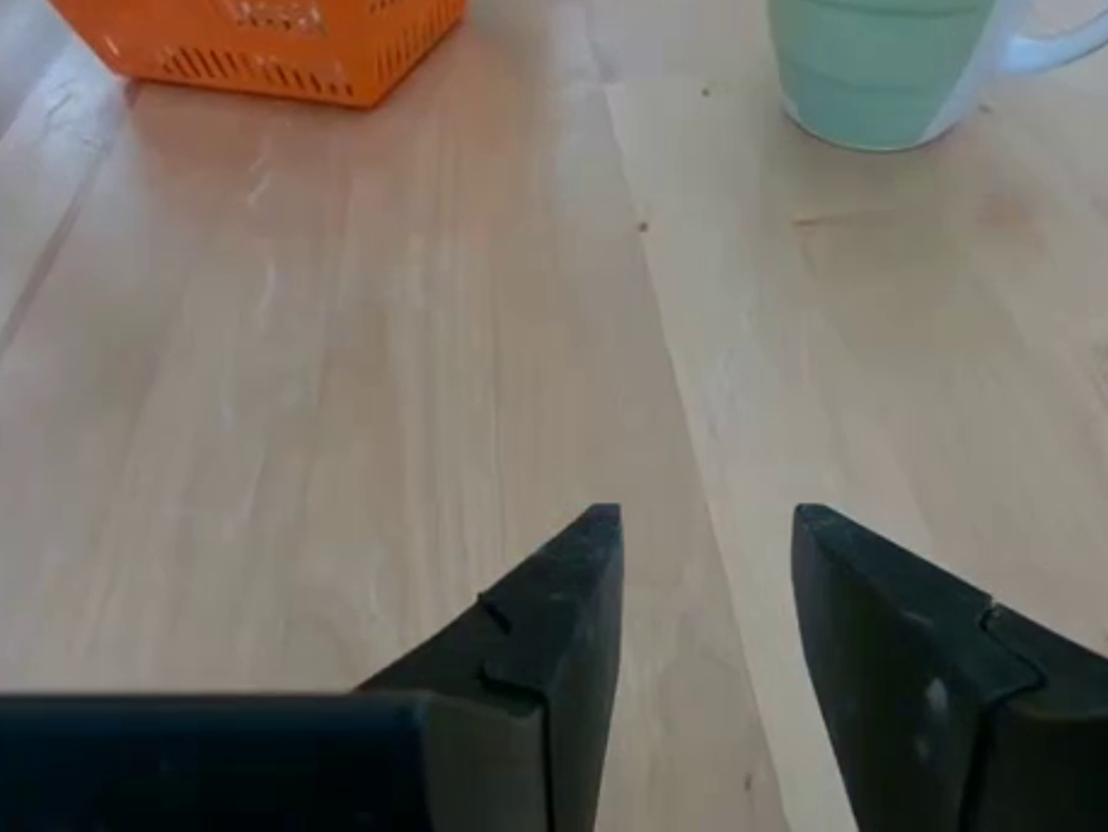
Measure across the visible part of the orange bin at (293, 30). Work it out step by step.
True size ≈ 13.7 cm
Edge pixels: (81, 33), (441, 33)
Apparent size = 441 - 81 = 360 px
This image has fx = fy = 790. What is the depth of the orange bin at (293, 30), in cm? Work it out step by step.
Depth = focal length · true size / apparent size = 790 · 13.7 / 360 = 30.1 cm
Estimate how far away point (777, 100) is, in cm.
29.1
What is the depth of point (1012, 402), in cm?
19.3
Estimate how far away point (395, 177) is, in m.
0.270
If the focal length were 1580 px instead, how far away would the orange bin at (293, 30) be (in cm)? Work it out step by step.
Depth = focal length · true size / apparent size = 1580 · 13.7 / 360 = 60.1 cm
